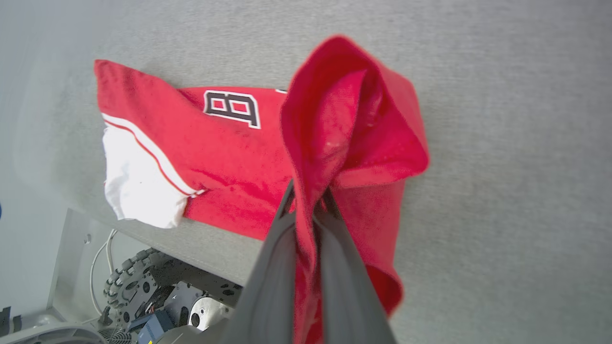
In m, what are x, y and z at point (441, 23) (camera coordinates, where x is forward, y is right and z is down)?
(0.165, 0.099, -0.106)

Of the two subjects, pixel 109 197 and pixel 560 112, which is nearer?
pixel 560 112

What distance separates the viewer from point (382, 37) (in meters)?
0.178

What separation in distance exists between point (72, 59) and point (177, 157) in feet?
1.136

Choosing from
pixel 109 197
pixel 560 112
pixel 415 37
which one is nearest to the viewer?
pixel 560 112

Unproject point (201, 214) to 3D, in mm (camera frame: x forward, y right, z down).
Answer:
(227, -100, 44)

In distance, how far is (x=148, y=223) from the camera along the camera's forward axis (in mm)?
247

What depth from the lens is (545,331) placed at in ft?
0.431

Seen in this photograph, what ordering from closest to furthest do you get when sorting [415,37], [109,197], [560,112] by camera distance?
[560,112] < [415,37] < [109,197]

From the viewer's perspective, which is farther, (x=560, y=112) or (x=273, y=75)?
(x=273, y=75)

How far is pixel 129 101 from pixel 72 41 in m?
0.310

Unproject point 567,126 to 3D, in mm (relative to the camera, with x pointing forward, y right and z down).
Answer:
(134, 160, -26)

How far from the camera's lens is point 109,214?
288 millimetres

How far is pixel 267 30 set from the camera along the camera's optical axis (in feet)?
0.714

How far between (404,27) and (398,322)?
216 mm

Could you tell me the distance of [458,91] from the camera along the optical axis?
157 millimetres

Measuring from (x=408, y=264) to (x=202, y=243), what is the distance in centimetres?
18.8

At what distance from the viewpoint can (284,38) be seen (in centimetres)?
20.9

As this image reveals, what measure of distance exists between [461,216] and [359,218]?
67mm

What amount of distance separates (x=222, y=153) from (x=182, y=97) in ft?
0.254

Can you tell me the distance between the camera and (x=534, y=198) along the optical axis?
138 millimetres

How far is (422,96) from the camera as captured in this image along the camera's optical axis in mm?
165

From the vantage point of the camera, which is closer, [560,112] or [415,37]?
[560,112]
